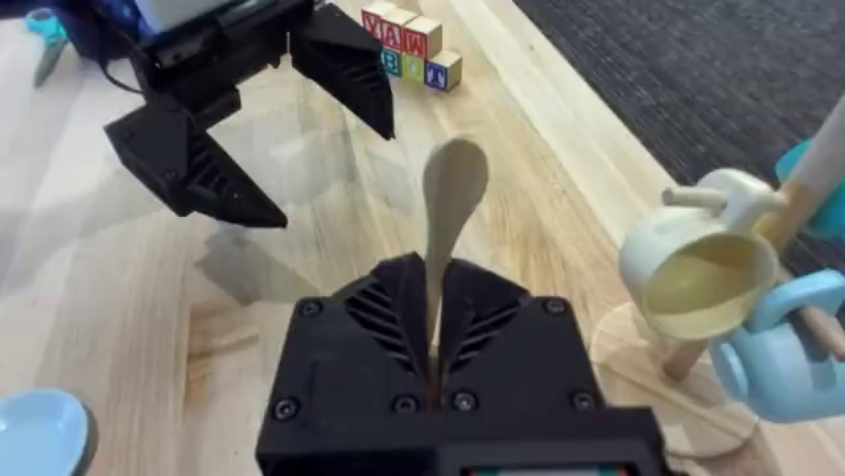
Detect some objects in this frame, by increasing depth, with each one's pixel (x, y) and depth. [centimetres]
- light blue mug: [771, 364], 19.7 cm
- yellow mug: [696, 267], 22.4 cm
- wooden letter block: [423, 36], 49.7 cm
- wooden letter block: [394, 23], 50.9 cm
- wooden letter block: [442, 72], 51.0 cm
- wooden letter block: [413, 68], 52.9 cm
- wooden letter block: [391, 60], 53.9 cm
- teal scissors: [42, 21], 61.9 cm

